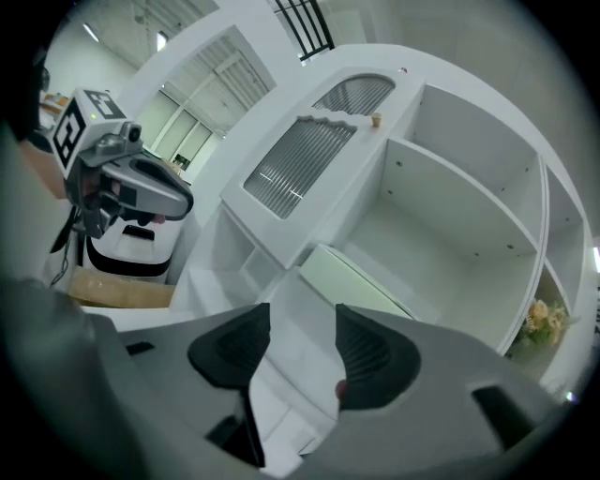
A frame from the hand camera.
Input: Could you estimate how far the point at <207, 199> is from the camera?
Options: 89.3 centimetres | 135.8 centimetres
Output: 89.3 centimetres
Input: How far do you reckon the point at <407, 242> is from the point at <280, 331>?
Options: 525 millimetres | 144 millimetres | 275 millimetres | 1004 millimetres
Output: 525 millimetres
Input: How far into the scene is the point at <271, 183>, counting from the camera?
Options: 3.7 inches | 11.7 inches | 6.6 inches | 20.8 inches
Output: 11.7 inches
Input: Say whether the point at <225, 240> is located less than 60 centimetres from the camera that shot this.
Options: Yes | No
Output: Yes
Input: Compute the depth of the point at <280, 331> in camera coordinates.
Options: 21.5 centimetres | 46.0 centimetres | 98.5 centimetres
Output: 46.0 centimetres
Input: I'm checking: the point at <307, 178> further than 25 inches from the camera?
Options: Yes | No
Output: No
